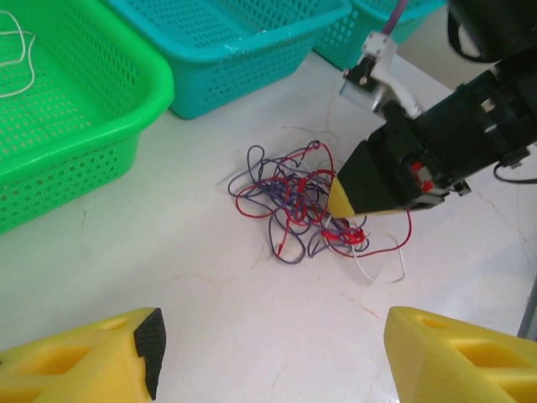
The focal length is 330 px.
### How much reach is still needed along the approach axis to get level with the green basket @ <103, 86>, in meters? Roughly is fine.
about 0.26 meters

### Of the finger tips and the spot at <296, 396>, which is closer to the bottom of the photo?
the spot at <296, 396>

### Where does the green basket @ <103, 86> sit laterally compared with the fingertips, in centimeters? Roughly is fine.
16 centimeters left

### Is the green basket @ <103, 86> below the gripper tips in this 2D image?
no

